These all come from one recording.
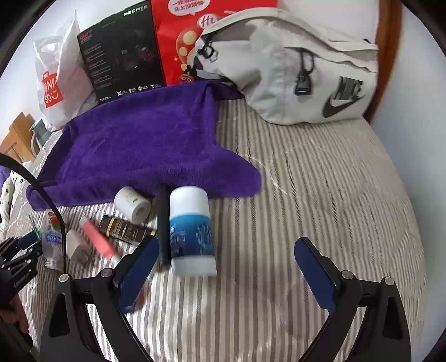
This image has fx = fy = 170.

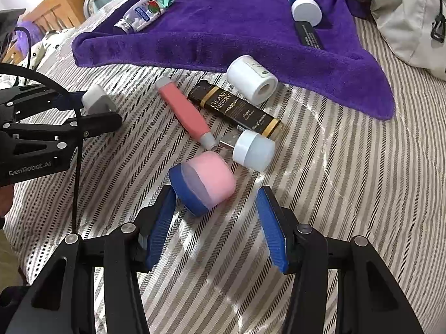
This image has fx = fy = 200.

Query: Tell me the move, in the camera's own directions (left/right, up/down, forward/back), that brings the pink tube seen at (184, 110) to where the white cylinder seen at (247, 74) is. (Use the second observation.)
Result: 4.7 centimeters to the right, then 2.5 centimeters up, then 1.1 centimeters back
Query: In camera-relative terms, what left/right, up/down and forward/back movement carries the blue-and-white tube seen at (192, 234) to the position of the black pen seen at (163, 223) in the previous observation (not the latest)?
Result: 3.1 centimeters to the left, then 0.3 centimeters up, then 2.0 centimeters forward
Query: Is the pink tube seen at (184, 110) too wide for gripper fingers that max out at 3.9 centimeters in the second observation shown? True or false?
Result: false
